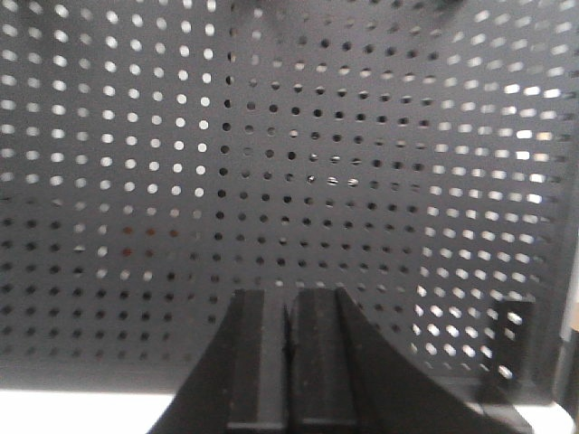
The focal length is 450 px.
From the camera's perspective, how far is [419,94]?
12.74 inches

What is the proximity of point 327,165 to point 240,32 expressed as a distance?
0.356 ft

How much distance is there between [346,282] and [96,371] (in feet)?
0.631

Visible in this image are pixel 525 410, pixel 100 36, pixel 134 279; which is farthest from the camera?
pixel 525 410

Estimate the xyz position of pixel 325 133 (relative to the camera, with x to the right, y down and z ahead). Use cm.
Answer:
(2.6, -4.9, 31.8)

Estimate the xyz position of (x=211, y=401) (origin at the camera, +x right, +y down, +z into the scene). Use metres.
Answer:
(-0.012, 0.031, 0.070)

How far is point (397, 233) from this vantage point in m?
0.337

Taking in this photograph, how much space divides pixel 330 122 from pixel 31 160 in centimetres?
20.2

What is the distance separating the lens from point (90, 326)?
31.8 centimetres

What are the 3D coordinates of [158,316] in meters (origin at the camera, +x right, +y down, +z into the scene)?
(-0.093, 0.082, 0.323)

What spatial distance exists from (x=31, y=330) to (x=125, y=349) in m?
0.065

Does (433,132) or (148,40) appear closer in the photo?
(148,40)

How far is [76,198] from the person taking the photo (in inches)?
11.89

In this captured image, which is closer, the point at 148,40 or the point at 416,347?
the point at 148,40

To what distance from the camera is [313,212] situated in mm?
325

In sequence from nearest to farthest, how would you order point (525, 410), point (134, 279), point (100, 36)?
point (100, 36), point (134, 279), point (525, 410)

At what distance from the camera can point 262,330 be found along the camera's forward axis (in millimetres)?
92

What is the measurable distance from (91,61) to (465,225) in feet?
0.947

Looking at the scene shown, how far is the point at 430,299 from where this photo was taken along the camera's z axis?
348 millimetres

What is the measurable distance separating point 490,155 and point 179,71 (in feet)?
0.767

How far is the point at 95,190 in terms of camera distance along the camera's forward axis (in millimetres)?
302

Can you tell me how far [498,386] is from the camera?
0.358 meters

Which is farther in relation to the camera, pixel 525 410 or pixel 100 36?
pixel 525 410
